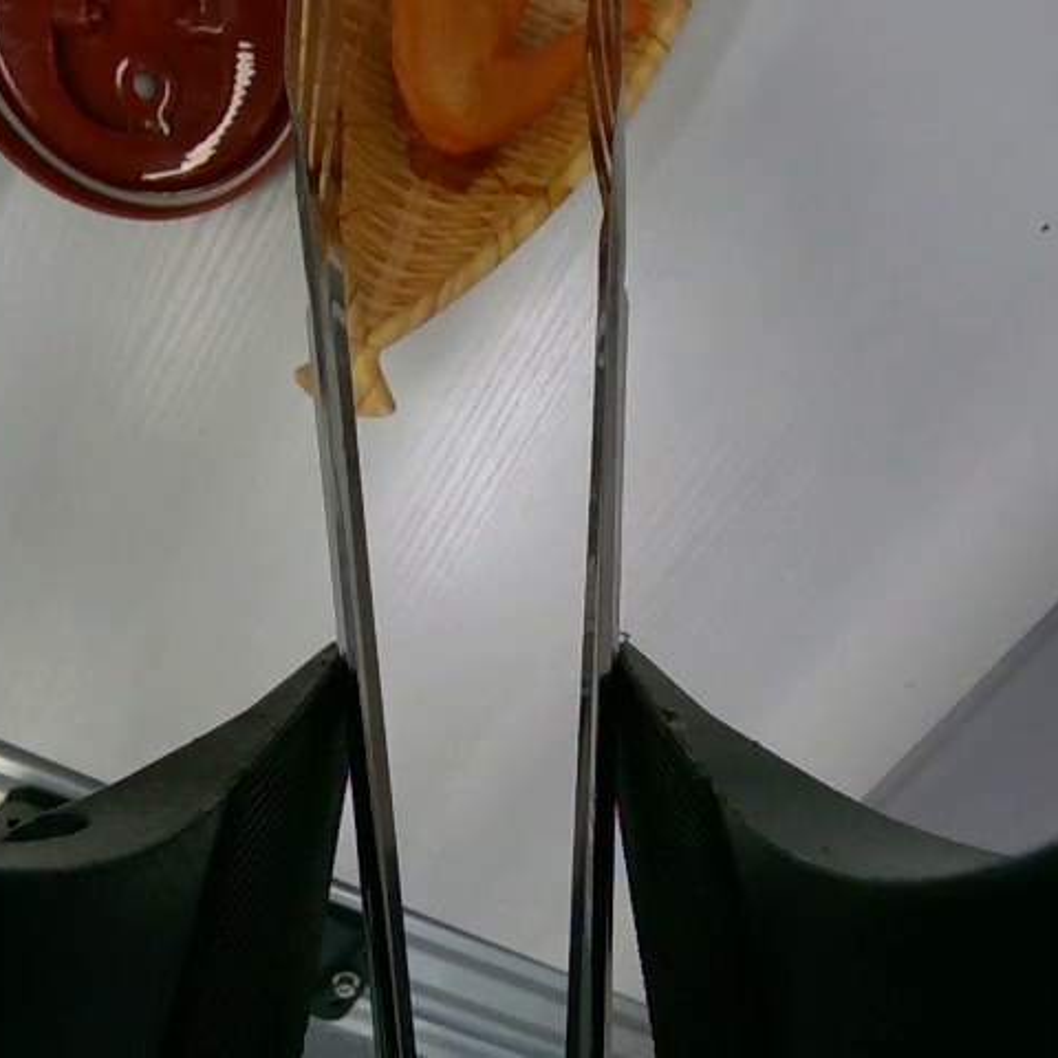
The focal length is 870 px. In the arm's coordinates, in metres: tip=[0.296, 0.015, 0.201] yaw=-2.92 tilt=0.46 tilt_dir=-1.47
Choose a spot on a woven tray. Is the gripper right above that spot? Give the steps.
Woven tray: pixel (422, 241)
Going straight down, the gripper lands at: (452, 386)
Error right in the picture ≈ -0.009 m
Error up in the picture ≈ 0.053 m
Picture right, in the arm's axes = (cos(yaw), sin(yaw)) = (cos(-2.92), sin(-2.92)) = (-0.976, -0.220)
Picture up, in the arm's axes = (-sin(yaw), cos(yaw)) = (0.220, -0.976)
Move = error right * picture right + error up * picture up = -0.009 * (-0.976, -0.220) + 0.053 * (0.220, -0.976) = (0.020, -0.050) m
New position = tip + move = (0.296, 0.015) + (0.020, -0.050) = (0.316, -0.035) m
Distance to move = sqrt(0.020^2 + (-0.050)^2) = 0.054 m
Lined up (within 0.02 m)? 0.054 >= 0.02, so no
